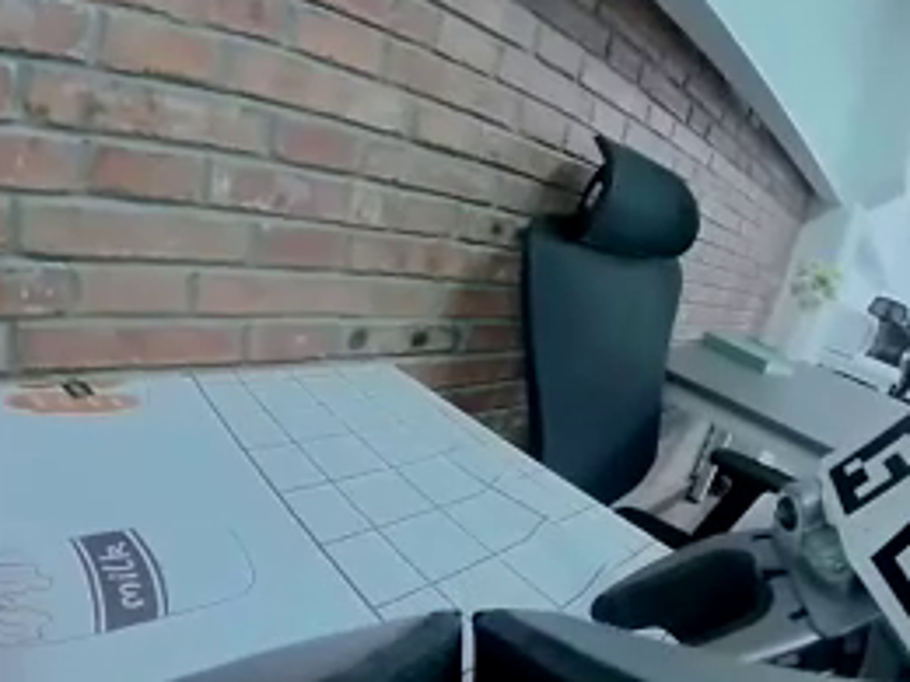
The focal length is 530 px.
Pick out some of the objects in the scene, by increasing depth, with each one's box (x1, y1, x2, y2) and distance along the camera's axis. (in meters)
black office chair: [522, 140, 788, 546], 0.840 m
grey desk: [665, 343, 910, 469], 1.018 m

